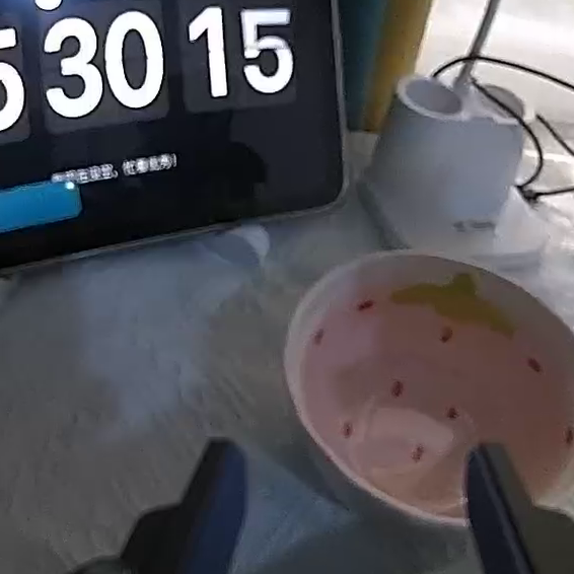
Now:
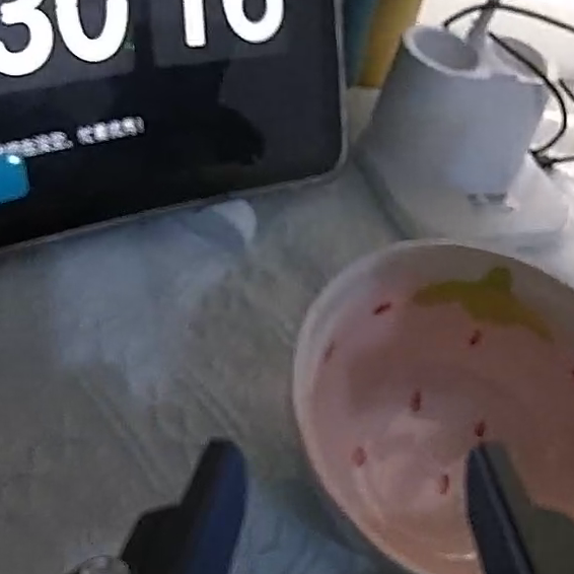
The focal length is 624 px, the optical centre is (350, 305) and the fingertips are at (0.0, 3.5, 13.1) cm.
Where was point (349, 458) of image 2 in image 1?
[337, 430]
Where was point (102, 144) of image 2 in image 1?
[142, 175]
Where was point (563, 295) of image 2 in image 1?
[523, 299]
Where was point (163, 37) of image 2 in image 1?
[192, 88]
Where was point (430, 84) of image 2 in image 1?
[420, 127]
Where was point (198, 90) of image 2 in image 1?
[215, 130]
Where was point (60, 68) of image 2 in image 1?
[108, 112]
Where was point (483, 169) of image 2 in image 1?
[470, 201]
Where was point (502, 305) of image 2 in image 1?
[468, 306]
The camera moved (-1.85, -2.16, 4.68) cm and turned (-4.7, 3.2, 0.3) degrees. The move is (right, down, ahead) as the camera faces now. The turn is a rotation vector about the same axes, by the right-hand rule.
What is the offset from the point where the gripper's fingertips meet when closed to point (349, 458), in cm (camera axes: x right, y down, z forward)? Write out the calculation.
Match in image 1: (337, 430)
Lens distortion: small
Without the rotation = (337, 430) rotated by (4.7, -3.2, -0.3) degrees = (303, 378)
Parallax in y = 378 - 458 = -80 px
Pixels from centre = 378 - 305 = 73 px
Depth = (focal length * move down - pixels from centre * move ahead) / parallax = (624 * (-2.16) - 73 * 4.68) / (-80) = (-1347.84 - 341.64) / (-80) = -1689.48 / (-80) = 21.1 cm
Right of the camera = (x - centre x) * depth / focal length = (349 - 350) * 21.1 / 624 = 0.0 cm
Down from the camera = (y - centre y) * depth / focal length = (458 - 305) * 21.1 / 624 = 5.2 cm
Offset = (right, down, depth) - fingertips = (0.0, 5.2, 21.1) - (0.0, 3.5, 13.1) = (0.0, 1.7, 8.0) cm
Would closing now pinch that exact spot? no
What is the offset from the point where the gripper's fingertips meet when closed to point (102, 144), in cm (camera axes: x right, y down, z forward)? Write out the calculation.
Match in image 1: (142, 175)
Lens distortion: too large to triangulate
Depth by eye ~ 22.1 cm
Right of the camera ~ -9.5 cm
Down from the camera ~ -6.2 cm
Offset = (right, down, depth) - fingertips = (-9.5, -6.2, 22.1) - (0.0, 3.5, 13.1) = (-9.5, -9.7, 9.0) cm
Would closing now pinch that exact spot? no
